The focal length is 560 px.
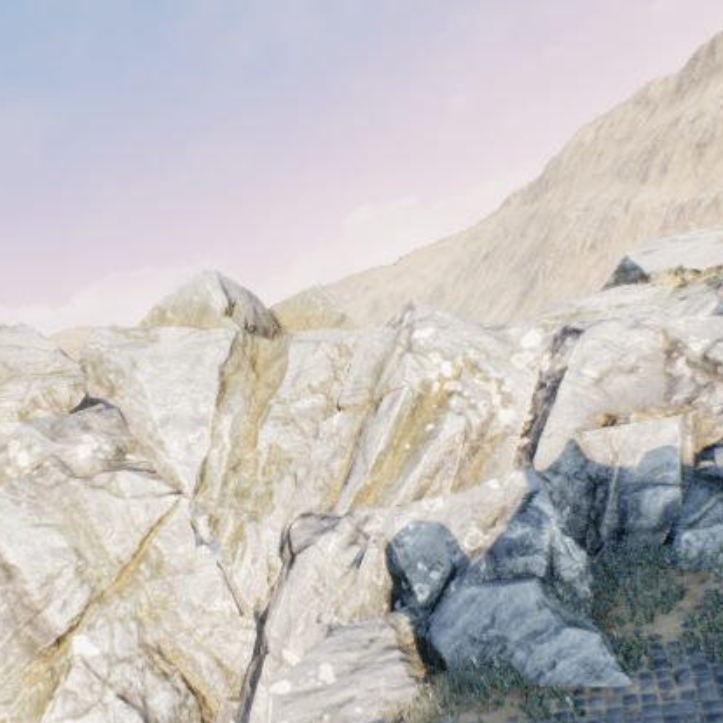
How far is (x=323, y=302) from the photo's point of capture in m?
28.6

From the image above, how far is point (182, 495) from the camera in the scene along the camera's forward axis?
1816 centimetres

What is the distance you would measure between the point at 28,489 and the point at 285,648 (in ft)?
35.3

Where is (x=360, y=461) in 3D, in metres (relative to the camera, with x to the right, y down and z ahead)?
(-0.06, 3.09, 16.74)

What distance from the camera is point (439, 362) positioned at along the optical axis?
17.6m

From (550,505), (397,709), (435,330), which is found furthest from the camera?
(435,330)

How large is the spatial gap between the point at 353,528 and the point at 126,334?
14239 mm

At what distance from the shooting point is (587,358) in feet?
54.5

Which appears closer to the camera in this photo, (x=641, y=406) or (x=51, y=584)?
(x=641, y=406)

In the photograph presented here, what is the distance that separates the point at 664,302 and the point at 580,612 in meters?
16.2

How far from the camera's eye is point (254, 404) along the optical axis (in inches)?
841

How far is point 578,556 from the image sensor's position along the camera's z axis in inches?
458

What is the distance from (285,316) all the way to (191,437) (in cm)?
1087

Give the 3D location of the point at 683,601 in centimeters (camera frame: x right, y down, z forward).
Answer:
(575, 434, 1010)

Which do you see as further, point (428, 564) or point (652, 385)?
point (652, 385)

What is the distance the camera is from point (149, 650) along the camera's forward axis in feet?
53.4

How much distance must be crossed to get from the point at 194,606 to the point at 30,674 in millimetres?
5679

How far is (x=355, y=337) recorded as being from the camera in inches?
912

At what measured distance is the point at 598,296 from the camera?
26880mm

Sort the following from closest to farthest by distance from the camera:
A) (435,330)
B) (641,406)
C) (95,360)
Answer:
1. (641,406)
2. (435,330)
3. (95,360)

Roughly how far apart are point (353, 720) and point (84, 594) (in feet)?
38.0

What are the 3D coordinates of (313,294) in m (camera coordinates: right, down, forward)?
(-2.52, -3.31, 28.65)

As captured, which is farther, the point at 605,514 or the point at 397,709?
the point at 605,514
